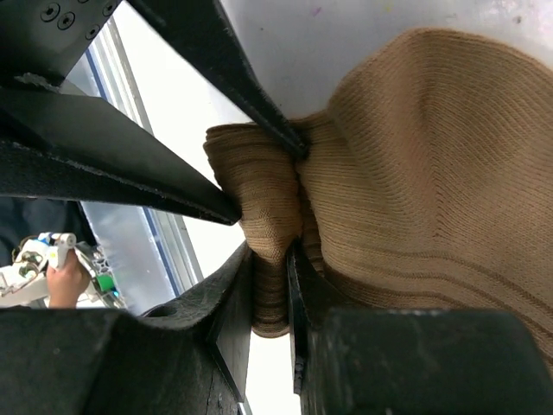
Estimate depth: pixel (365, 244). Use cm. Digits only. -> 11
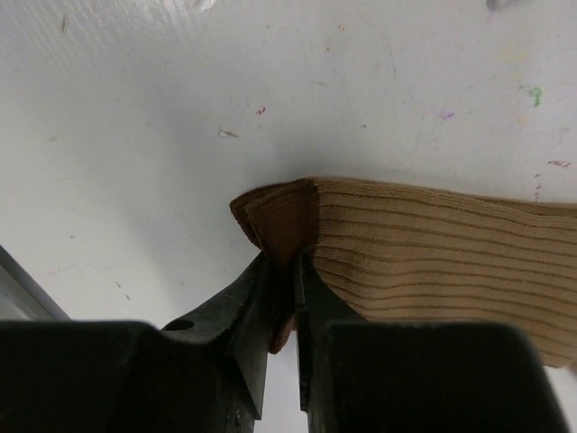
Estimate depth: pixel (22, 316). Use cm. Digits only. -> 16
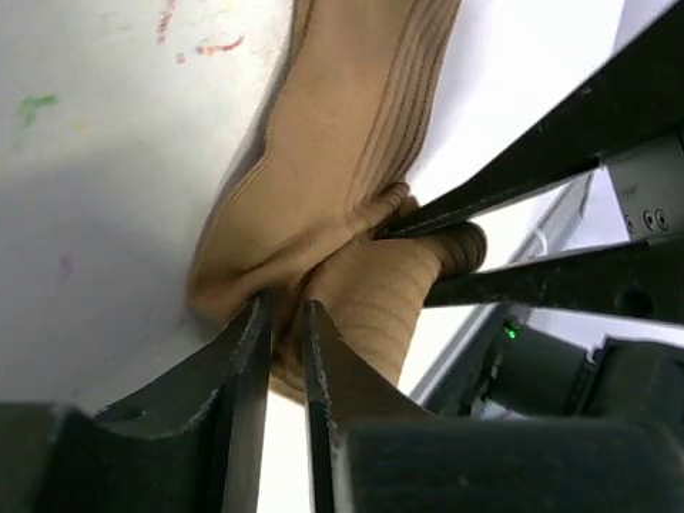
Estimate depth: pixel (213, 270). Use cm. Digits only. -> 14
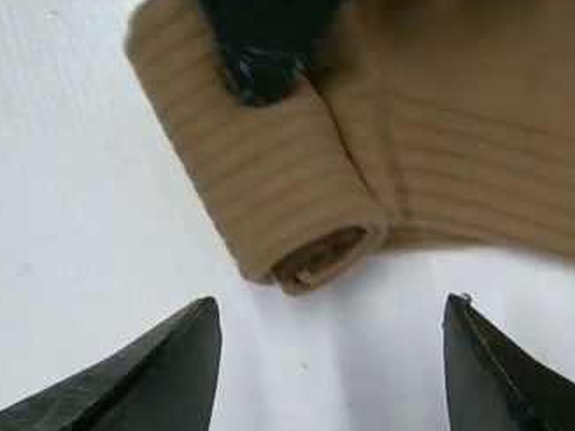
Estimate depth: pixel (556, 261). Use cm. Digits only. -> 20
